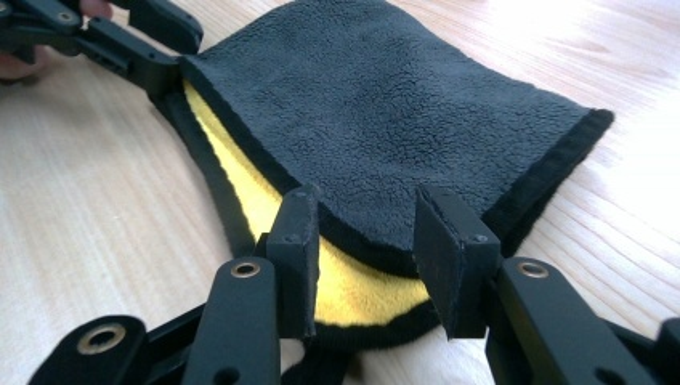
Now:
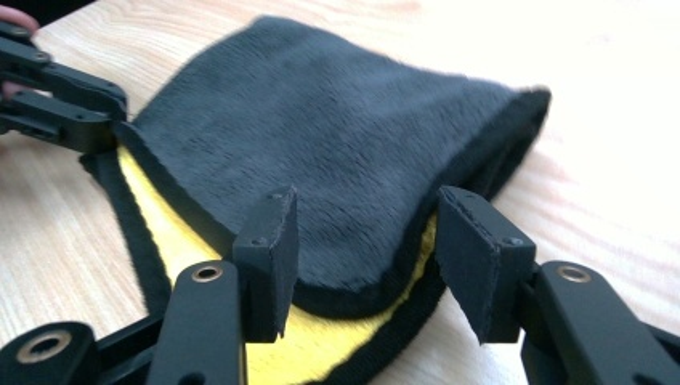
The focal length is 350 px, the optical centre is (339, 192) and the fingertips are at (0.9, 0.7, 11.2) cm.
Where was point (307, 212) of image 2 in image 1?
[374, 180]
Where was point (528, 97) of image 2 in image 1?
[600, 120]
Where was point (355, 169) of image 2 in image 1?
[426, 149]
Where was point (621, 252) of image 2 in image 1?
[643, 266]
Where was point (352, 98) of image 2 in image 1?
[429, 83]
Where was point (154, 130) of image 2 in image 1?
[223, 73]
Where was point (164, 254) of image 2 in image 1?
[240, 193]
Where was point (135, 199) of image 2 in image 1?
[207, 138]
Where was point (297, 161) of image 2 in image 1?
[369, 132]
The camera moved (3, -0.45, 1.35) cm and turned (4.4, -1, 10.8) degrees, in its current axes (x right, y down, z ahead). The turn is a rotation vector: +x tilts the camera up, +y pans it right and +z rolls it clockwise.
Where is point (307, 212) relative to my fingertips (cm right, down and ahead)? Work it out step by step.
In image 1: (374, 180)
Lens distortion: small
Without the rotation = (374, 180) rotated by (-4.4, 1, -10.8) degrees = (380, 200)
Disparity in x = 380 - 307 = 73 px
Pixels from centre = 380 - 339 = 41 px
Depth = (focal length * move right - pixels from centre * move ahead) / disparity = (350 * 3 - 41 * 1.35) / 73 = (1050 - 55.35) / 73 = 994.65 / 73 = 13.6 cm
Right of the camera = (x - centre x) * depth / focal length = (307 - 339) * 13.6 / 350 = -1.2 cm
Down from the camera = (y - centre y) * depth / focal length = (212 - 192) * 13.6 / 350 = 0.8 cm
Offset = (right, down, depth) - fingertips = (-1.2, 0.8, 13.6) - (0.9, 0.7, 11.2) = (-2.1, 0.1, 2.4) cm
Between the fingers? no
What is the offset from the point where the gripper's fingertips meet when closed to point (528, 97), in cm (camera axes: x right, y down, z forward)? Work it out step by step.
In image 1: (600, 120)
Lens distortion: small
Without the rotation = (600, 120) rotated by (-4.4, 1, -10.8) degrees = (589, 99)
Disparity in x = 589 - 528 = 61 px
Pixels from centre = 589 - 339 = 250 px
Depth = (focal length * move right - pixels from centre * move ahead) / disparity = (350 * 3 - 250 * 1.35) / 61 = (1050 - 337.5) / 61 = 712.5 / 61 = 11.7 cm
Right of the camera = (x - centre x) * depth / focal length = (528 - 339) * 11.7 / 350 = 6.3 cm
Down from the camera = (y - centre y) * depth / focal length = (97 - 192) * 11.7 / 350 = -3.2 cm
Offset = (right, down, depth) - fingertips = (6.3, -3.2, 11.7) - (0.9, 0.7, 11.2) = (5.4, -3.9, 0.5) cm
Between the fingers? no
